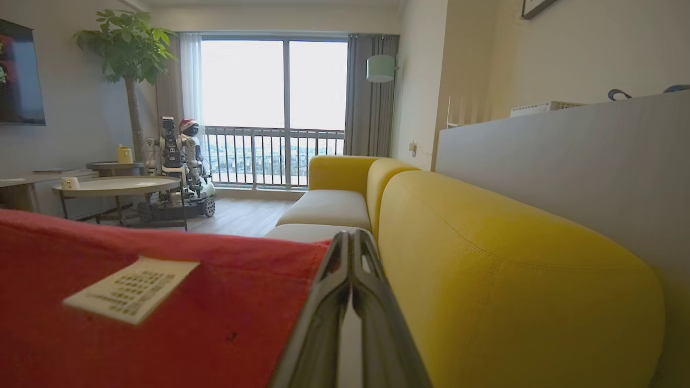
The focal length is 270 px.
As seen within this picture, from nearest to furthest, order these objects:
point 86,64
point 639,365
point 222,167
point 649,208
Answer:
point 639,365 < point 649,208 < point 86,64 < point 222,167

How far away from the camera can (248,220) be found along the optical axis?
264.4cm

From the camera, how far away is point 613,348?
0.291 meters

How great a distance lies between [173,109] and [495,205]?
372.8 centimetres

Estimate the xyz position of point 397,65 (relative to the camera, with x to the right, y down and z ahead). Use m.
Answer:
(0.570, -1.377, 2.914)

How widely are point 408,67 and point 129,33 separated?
8.103ft

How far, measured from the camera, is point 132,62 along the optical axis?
8.100 ft

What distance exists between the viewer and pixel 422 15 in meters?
1.932

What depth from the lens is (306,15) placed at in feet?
9.473

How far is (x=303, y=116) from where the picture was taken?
11.109 feet

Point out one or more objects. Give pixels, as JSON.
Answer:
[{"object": "garment", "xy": [177, 336]}, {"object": "white printed label", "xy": [130, 289]}]

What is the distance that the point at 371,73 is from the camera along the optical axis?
8.572ft

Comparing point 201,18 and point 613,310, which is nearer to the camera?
point 613,310

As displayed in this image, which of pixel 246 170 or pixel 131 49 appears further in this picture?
pixel 246 170

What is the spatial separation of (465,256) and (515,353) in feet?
0.455

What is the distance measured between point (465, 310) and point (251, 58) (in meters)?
3.622

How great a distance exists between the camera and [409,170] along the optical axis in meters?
1.466

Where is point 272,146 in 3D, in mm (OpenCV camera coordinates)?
(-905, -605, 3481)
